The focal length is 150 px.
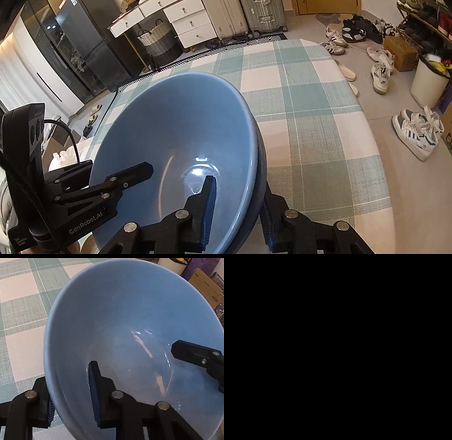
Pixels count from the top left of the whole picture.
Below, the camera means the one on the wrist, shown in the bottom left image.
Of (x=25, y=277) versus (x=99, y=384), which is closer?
(x=99, y=384)

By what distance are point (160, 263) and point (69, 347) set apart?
1.543 m

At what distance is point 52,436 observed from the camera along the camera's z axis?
193 millimetres

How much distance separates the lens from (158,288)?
178 mm

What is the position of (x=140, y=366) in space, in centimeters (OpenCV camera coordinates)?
(3.8, 2.3, 19.4)

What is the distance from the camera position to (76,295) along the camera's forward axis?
0.410ft

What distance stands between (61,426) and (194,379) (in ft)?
0.654

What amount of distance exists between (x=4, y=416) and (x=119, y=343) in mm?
154

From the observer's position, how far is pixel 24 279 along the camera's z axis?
304 millimetres

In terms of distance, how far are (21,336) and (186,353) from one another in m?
0.271

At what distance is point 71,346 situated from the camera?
130 mm

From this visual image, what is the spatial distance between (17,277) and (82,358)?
0.319 metres

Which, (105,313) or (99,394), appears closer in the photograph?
(99,394)

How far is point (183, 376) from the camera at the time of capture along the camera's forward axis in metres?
0.192

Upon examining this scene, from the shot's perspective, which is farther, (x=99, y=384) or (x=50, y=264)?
(x=50, y=264)

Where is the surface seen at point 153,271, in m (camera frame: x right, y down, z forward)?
(0.055, -0.089, 0.163)

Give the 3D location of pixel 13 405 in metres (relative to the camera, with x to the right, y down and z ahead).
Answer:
(-0.047, 0.031, 0.062)

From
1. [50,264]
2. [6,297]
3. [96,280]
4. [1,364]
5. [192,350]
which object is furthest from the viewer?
[50,264]

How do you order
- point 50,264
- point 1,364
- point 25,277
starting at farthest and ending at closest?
point 50,264 → point 25,277 → point 1,364

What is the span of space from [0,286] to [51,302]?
148mm

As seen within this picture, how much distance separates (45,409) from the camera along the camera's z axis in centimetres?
7.1

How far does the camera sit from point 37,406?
0.071 metres

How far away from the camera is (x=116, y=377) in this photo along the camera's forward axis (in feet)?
0.580
